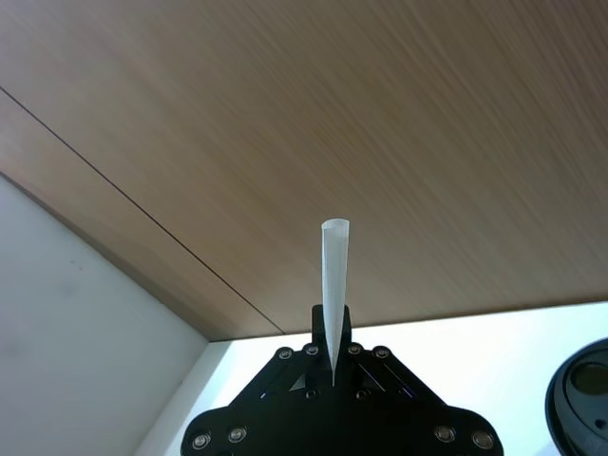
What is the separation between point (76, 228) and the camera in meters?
0.824

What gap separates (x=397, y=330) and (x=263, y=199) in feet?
0.818

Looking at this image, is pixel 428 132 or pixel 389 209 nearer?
pixel 428 132

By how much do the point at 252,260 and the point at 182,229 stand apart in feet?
0.422

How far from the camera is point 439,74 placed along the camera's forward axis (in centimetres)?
25.9

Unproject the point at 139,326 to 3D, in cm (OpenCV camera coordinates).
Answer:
(-39.6, 23.3, 88.2)

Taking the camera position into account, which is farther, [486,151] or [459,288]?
[459,288]

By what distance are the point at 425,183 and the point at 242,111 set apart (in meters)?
0.186

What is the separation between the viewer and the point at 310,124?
1.115 feet

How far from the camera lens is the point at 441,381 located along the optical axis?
1.291 ft

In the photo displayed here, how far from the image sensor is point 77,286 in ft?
2.700

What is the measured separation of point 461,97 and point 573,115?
71mm

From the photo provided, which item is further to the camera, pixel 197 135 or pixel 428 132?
pixel 197 135

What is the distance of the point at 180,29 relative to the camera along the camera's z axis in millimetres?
328

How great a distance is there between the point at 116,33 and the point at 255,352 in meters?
0.601

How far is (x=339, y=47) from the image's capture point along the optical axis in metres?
0.276

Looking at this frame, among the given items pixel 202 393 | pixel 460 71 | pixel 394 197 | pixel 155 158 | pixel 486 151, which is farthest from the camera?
pixel 202 393

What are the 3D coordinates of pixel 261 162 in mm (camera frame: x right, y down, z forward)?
(-48, -71, 404)

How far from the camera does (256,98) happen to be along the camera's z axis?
1.130 ft

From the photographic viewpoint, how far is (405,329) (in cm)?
49.2

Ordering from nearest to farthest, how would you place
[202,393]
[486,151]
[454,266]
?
[486,151], [454,266], [202,393]

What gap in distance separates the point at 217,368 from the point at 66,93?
2.012ft

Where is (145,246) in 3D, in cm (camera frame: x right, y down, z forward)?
(-30.8, 3.5, 71.8)
